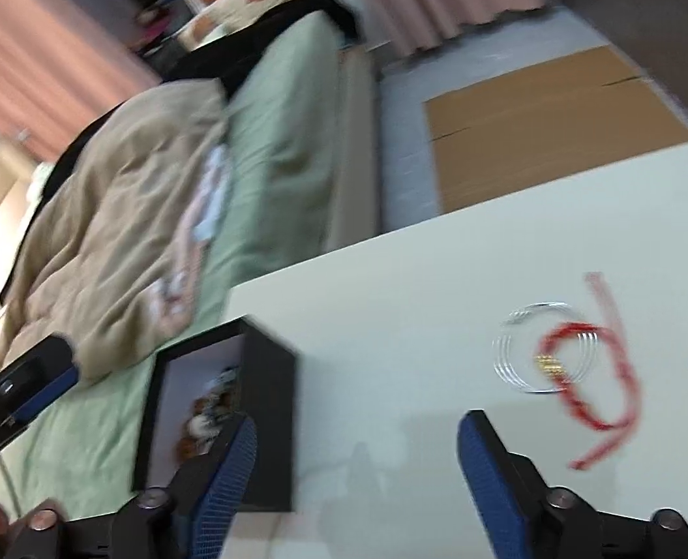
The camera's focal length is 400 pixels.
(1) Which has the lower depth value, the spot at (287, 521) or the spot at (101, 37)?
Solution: The spot at (287, 521).
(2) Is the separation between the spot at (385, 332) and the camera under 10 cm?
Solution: No.
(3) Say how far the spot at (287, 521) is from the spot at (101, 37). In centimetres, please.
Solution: Around 201.7 cm.
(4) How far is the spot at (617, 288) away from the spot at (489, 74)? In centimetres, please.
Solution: Around 122.2 cm.
